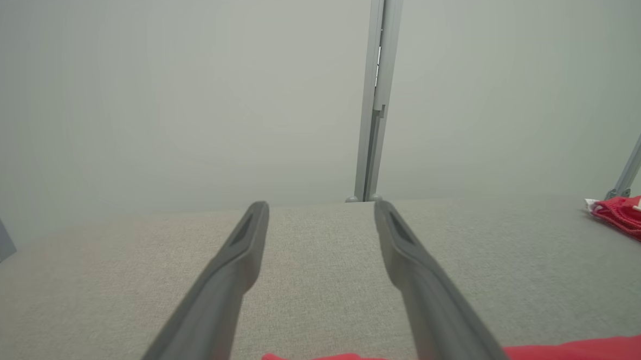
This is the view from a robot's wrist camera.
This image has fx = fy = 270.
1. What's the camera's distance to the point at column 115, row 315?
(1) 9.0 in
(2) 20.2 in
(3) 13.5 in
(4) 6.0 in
1
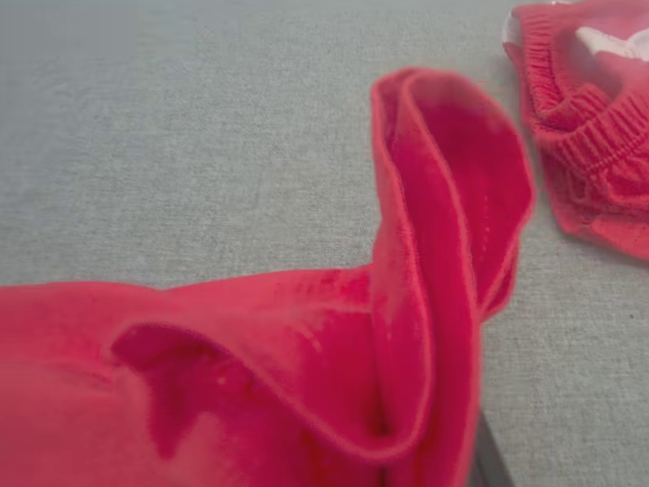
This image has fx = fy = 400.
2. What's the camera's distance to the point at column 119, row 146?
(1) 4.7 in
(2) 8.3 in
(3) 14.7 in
2
